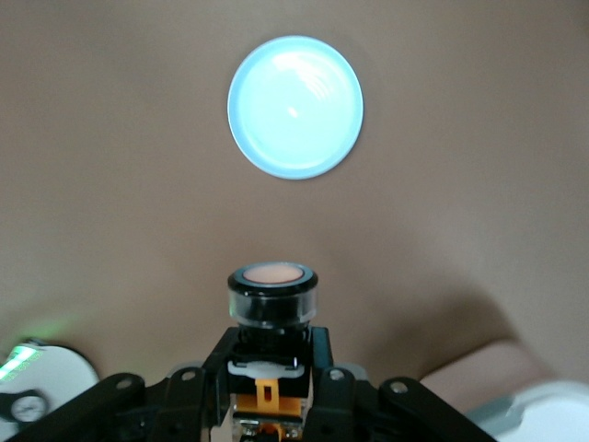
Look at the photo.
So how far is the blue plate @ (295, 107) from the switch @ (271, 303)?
It's about 419 millimetres.

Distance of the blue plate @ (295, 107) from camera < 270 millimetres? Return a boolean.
false

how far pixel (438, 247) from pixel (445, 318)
Looks like 117 millimetres.

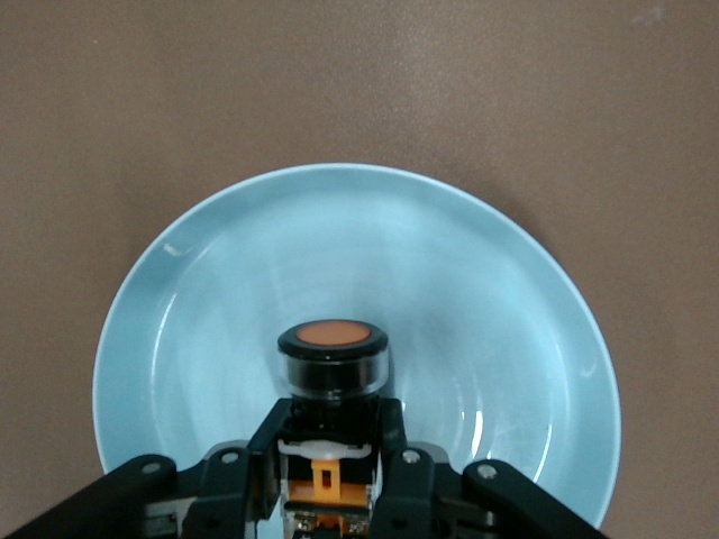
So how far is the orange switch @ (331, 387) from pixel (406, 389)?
It's about 45 millimetres.

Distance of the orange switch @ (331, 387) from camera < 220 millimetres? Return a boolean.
true

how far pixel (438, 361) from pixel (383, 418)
Looks like 31 millimetres.

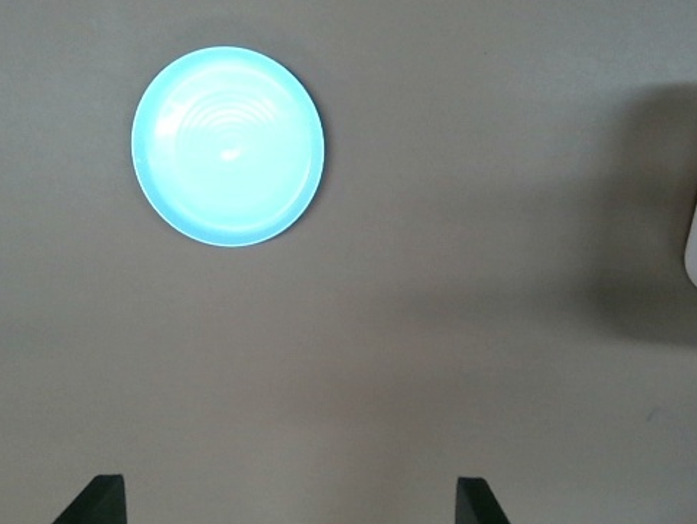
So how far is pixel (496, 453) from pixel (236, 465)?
It's about 295 millimetres.

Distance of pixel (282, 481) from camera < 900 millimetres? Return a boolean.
true

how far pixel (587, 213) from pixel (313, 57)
Looks like 310 millimetres.

